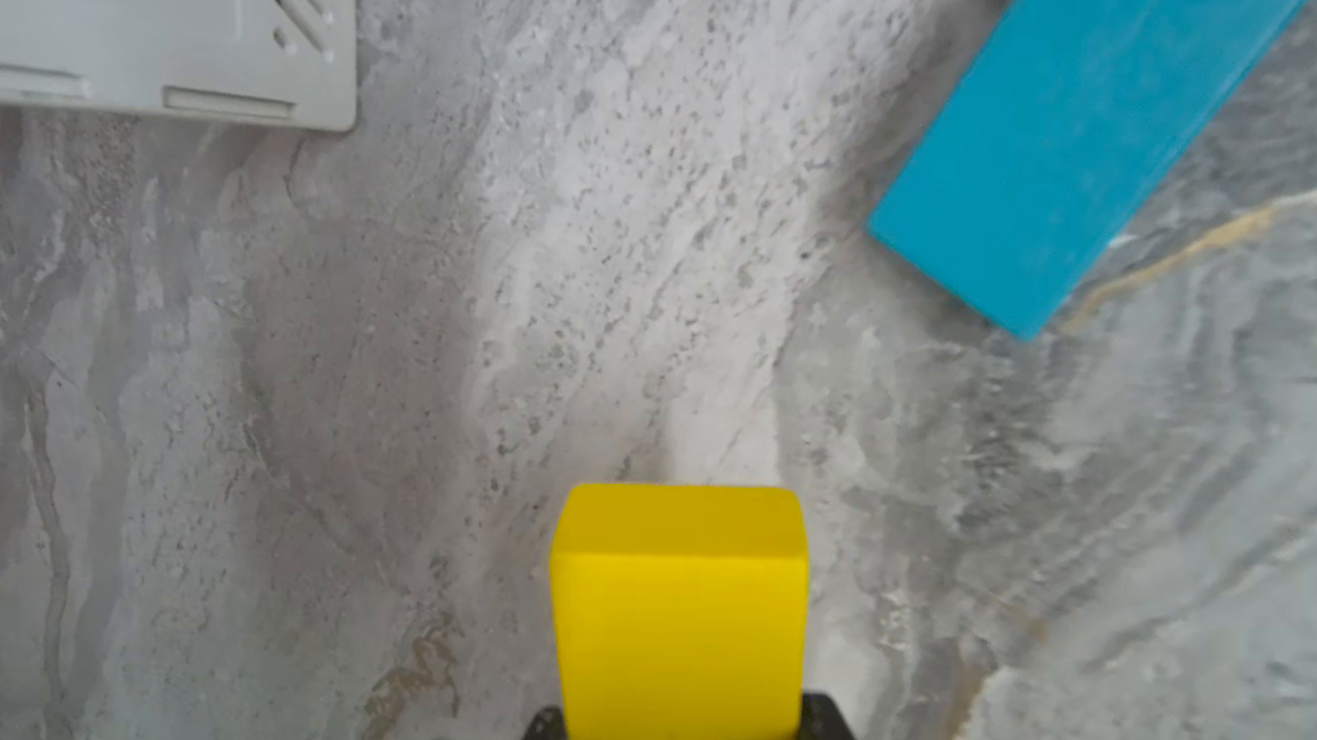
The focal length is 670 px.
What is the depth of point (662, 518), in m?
0.080
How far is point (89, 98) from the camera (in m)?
0.091
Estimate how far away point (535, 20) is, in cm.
12.5
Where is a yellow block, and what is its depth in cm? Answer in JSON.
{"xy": [682, 576], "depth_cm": 7.6}
